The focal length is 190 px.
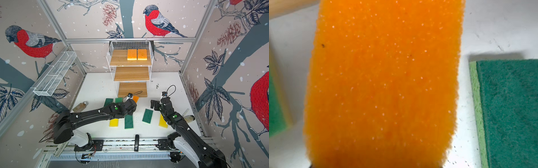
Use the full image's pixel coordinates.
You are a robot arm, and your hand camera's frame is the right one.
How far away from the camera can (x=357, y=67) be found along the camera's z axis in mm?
82

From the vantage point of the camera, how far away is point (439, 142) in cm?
8.7

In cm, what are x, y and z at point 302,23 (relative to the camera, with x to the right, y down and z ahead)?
(-12.5, -7.0, 21.5)

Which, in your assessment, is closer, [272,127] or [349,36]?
[349,36]

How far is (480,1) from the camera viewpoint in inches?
10.00

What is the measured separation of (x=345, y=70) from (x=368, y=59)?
0.011 m

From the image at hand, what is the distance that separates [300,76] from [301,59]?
1.8 centimetres

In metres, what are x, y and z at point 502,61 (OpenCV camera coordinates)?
(0.106, -0.025, 0.229)

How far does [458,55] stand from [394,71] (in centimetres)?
3.1

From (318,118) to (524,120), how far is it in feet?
0.706

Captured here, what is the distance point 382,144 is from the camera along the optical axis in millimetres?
83

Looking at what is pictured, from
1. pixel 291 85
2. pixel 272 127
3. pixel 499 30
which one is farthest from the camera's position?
pixel 499 30

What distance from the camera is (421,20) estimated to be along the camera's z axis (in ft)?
0.283

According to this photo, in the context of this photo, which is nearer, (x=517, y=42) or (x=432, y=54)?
(x=432, y=54)

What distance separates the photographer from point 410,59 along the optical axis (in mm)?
85

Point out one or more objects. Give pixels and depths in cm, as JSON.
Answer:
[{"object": "orange sponge", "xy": [385, 62], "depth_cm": 8.4}]

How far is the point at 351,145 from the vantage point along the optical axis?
0.081m

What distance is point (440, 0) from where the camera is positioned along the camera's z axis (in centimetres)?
8.8
